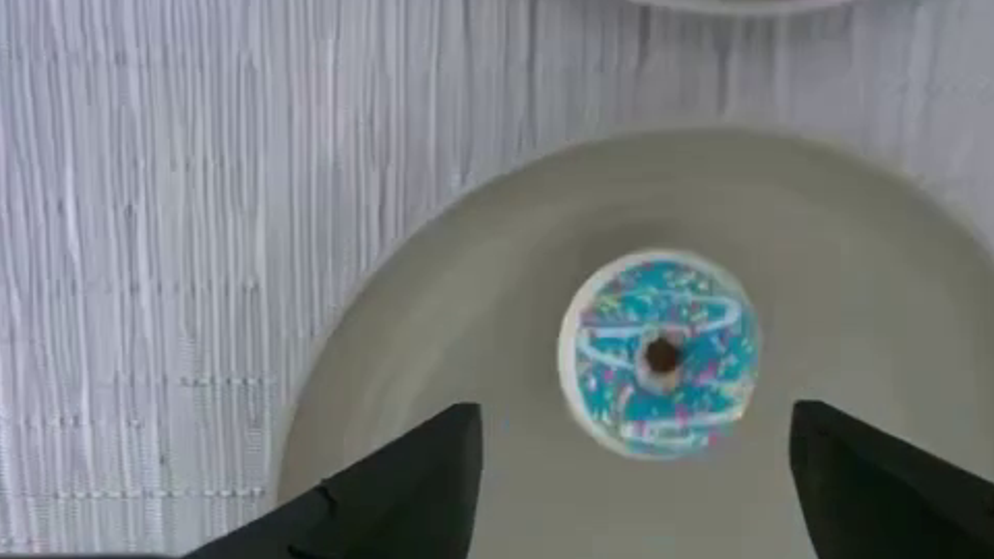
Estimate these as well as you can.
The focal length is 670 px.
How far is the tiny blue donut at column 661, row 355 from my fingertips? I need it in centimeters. 5.5
